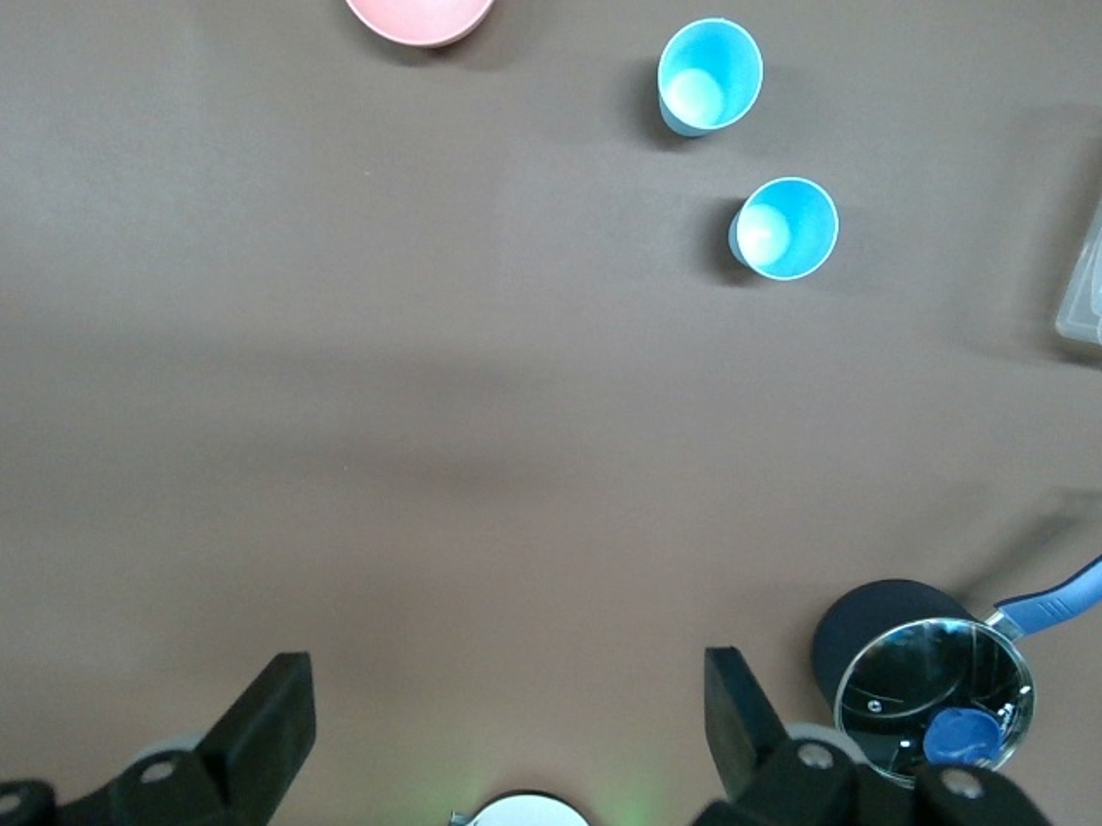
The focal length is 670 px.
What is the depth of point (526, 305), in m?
0.617
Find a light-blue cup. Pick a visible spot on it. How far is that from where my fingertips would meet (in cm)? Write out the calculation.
Where the fingertips would meet: at (511, 658), depth ≈ 16.4 cm
Light-blue cup: at (710, 67), depth ≈ 56.4 cm
Forward = object depth - fingertip depth = 56.4 - 16.4 = 40.0 cm
Right of the fingertips ≈ 14.3 cm
Down from the fingertips ≈ -35.6 cm
Straight-line distance = sqrt(forward^2 + right^2 + down^2) = sqrt(40.0^2 + 14.3^2 + (-35.6)^2) = 55.4 cm
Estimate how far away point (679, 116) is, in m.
0.528
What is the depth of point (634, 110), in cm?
57.9
